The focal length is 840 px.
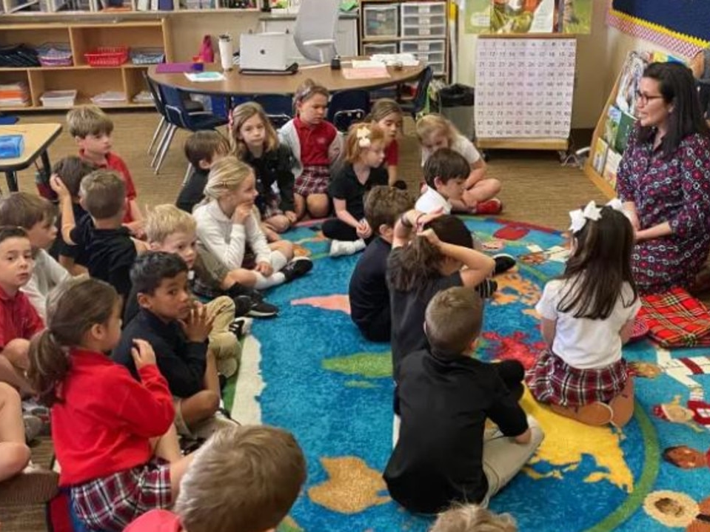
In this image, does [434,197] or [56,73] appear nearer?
[434,197]

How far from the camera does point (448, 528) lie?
1.36 meters

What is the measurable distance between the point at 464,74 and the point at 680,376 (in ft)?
14.1

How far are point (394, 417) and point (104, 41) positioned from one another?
6.11 meters

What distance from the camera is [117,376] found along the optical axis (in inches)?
83.7

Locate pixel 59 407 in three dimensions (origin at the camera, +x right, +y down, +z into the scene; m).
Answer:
(-0.77, 0.37, 2.18)

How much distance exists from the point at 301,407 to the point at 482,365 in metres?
0.88

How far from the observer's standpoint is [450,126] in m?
4.47

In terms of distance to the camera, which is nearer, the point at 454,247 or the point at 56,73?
the point at 454,247

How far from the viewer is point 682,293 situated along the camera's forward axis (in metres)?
3.61

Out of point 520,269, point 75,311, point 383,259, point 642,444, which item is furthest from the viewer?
point 520,269

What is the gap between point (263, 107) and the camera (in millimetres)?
5101

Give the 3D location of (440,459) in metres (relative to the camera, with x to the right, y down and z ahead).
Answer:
(0.23, 0.52, 2.23)

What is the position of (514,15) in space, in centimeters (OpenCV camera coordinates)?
(106, -167, 560)

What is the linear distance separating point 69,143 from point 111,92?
1.39 m

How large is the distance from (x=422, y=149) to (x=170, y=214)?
1.90 m

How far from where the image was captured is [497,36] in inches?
219

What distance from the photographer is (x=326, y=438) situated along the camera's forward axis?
109 inches

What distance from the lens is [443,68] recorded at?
7288 mm

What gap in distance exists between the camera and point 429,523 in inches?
93.1

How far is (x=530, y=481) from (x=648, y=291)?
4.82 feet

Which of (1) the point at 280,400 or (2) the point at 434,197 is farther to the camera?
(2) the point at 434,197

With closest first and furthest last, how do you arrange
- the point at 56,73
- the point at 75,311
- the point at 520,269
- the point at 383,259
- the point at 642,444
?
the point at 75,311, the point at 642,444, the point at 383,259, the point at 520,269, the point at 56,73
